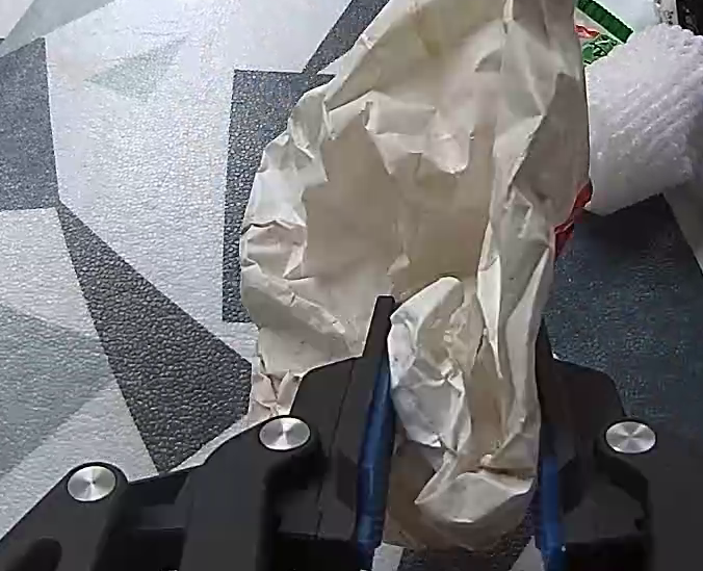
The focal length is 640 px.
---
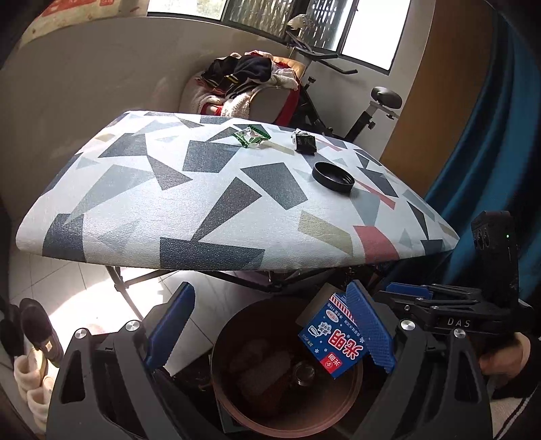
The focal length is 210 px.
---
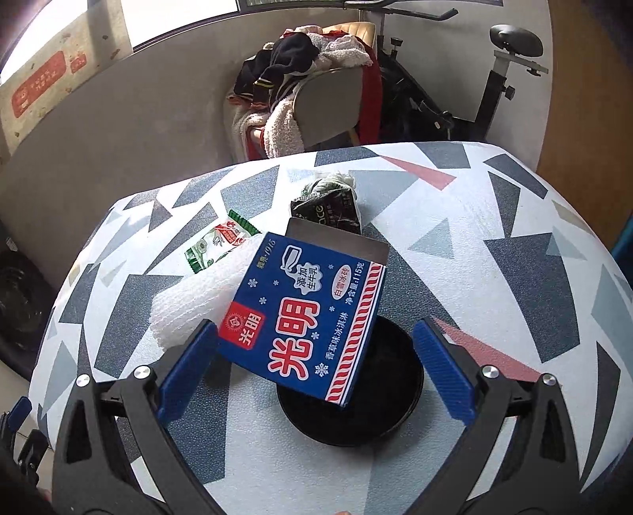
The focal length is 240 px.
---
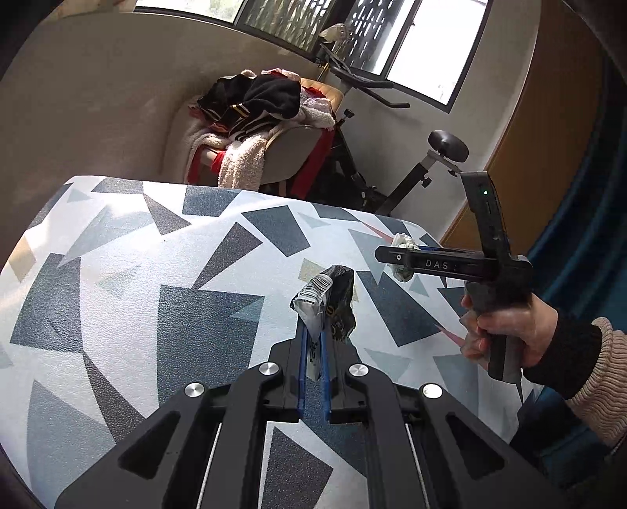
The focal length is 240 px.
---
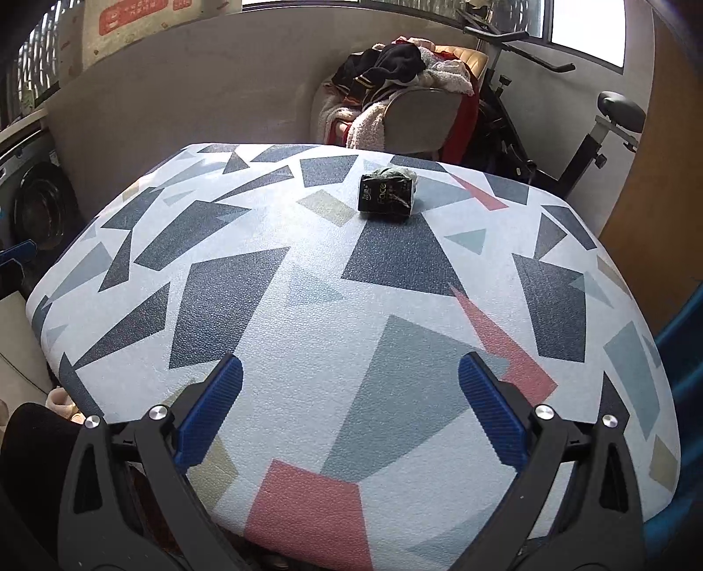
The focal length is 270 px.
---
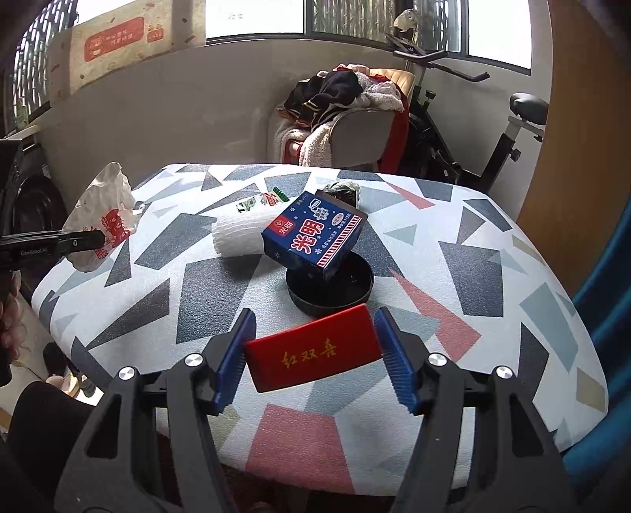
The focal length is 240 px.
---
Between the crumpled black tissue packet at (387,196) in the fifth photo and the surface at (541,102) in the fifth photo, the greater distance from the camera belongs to the surface at (541,102) in the fifth photo.
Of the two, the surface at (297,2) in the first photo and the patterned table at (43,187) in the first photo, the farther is the surface at (297,2) in the first photo.
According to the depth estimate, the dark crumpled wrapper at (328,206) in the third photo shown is 24 centimeters from the camera.
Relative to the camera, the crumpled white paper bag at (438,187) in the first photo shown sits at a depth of 13 centimeters.
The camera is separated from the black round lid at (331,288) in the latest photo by 26 centimeters.
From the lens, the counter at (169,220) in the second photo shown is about 23 centimeters away.
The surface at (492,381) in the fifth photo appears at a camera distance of 9 centimeters.
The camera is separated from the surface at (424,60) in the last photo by 67 centimeters.
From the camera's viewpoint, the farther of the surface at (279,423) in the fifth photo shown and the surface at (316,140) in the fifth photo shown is the surface at (316,140) in the fifth photo shown.
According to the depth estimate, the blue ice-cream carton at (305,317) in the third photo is 13 centimeters from the camera.
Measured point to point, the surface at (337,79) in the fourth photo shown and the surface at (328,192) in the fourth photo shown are 70 centimeters apart.
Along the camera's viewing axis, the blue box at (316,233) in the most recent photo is 25 centimeters out.
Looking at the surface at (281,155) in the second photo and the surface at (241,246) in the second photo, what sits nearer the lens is the surface at (241,246) in the second photo.
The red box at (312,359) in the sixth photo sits 9 centimeters from the camera.
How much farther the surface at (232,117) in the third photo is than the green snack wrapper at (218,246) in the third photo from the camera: 64 centimeters.
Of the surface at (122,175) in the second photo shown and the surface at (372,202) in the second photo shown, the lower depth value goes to the surface at (122,175) in the second photo shown.
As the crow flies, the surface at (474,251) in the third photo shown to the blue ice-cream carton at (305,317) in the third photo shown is 18 centimeters.
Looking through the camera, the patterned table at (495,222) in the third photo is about 23 centimeters away.
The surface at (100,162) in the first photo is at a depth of 28 centimeters.
